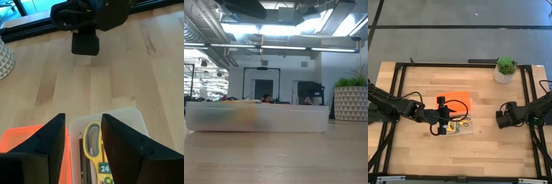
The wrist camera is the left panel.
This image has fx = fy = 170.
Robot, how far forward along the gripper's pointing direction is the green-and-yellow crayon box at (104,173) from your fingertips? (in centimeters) 9.0cm
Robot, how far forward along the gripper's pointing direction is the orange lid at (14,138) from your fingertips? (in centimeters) 18.8cm
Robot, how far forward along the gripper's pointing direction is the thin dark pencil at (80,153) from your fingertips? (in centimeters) 14.9cm
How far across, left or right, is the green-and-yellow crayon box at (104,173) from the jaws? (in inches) right by 1.7in
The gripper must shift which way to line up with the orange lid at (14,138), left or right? left
